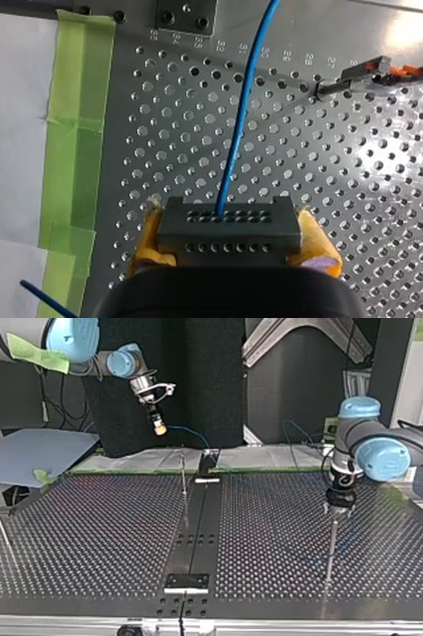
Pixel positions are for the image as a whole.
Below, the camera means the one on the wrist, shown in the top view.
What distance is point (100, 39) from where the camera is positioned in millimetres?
360

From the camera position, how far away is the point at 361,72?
0.220 m

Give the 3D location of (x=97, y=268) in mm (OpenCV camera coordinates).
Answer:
(-109, 104, 381)

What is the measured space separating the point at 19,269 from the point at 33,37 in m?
0.215

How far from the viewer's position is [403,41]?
355mm

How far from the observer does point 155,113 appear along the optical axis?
14.39 inches

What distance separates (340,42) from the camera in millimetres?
356

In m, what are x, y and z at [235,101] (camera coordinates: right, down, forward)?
(0.022, -0.052, 0.363)

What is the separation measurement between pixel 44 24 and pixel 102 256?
216mm

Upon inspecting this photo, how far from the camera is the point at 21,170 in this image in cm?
37.3

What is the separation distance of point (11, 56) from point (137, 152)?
0.139 m

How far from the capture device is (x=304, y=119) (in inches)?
14.31

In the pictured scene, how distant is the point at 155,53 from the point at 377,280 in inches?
11.73

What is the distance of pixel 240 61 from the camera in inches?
14.14
